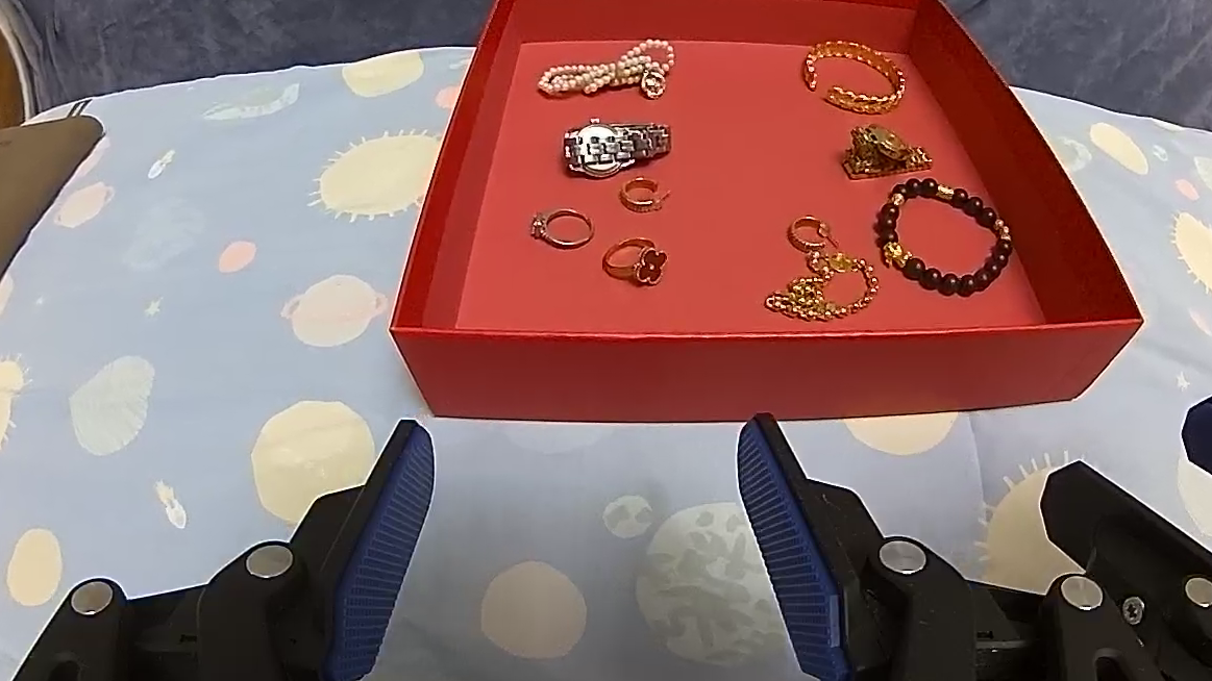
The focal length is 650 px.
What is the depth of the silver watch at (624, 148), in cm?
28.8
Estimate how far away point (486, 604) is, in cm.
16.6
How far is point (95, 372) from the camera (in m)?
0.217
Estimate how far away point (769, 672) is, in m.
0.149
